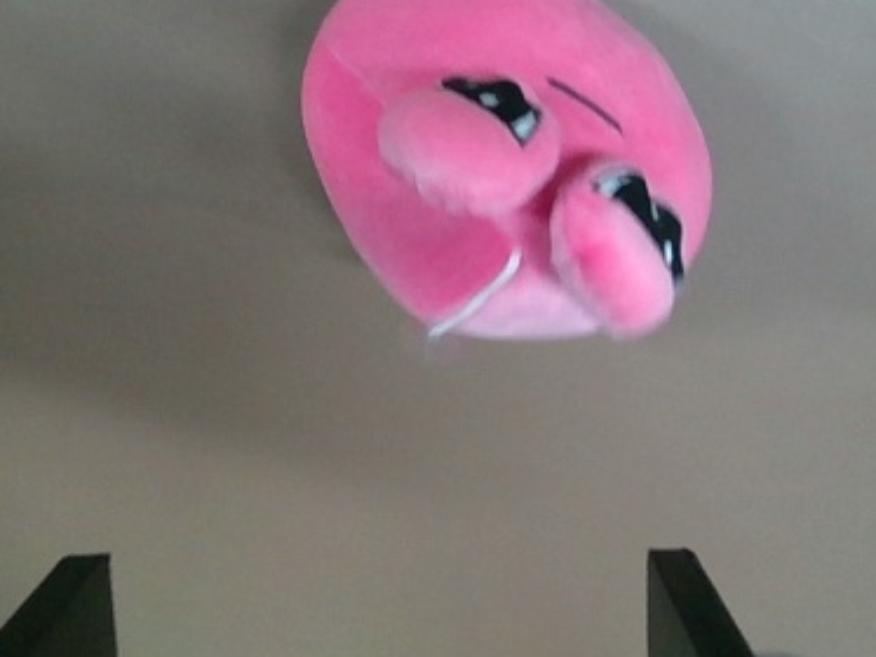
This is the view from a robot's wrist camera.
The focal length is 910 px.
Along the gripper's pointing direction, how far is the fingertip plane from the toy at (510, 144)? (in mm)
119 millimetres
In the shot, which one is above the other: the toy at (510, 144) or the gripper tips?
the toy at (510, 144)
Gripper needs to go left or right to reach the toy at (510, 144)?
right
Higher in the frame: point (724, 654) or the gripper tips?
the gripper tips
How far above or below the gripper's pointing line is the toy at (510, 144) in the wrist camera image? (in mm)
up 74 millimetres
